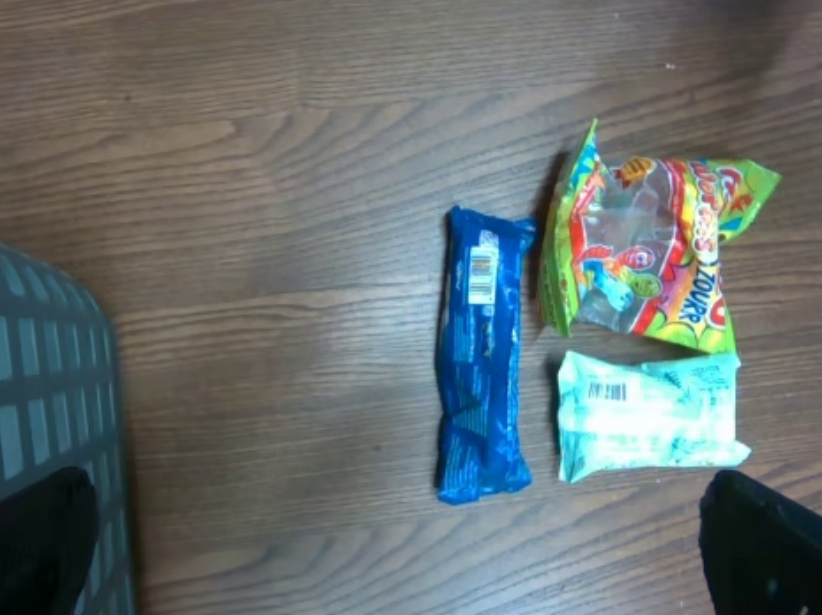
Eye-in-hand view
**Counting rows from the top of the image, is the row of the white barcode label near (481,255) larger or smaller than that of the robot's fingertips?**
smaller

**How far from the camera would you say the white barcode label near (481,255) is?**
0.363 m

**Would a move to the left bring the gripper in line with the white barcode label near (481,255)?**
no

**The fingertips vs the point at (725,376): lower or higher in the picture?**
lower

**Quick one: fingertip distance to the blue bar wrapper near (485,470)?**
0.275 m

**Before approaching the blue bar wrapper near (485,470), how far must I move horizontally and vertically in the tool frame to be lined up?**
0.058 m right / 0.179 m down

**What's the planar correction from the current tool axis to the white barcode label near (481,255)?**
0.057 m right / 0.063 m down

